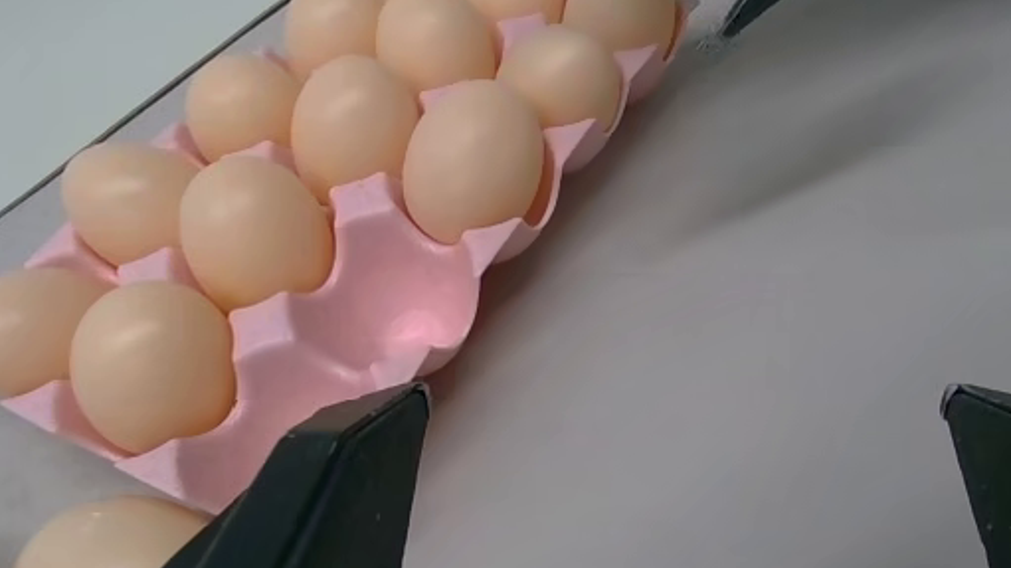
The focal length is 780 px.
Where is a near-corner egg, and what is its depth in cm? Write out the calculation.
Pixel: (475, 161)
Edges: (402, 184), (541, 132)
Apparent size = √((541 - 402)² + (184 - 132)²) = 148 px
Physical size ≈ 4.1 cm
Distance = focal length × physical size / apparent size = 780 × 4.1 / 148 = 21.6 cm
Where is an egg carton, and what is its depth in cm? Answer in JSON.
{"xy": [390, 313], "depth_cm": 21.3}
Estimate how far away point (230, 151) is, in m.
0.234
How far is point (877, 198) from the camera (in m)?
0.238
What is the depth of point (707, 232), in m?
0.242
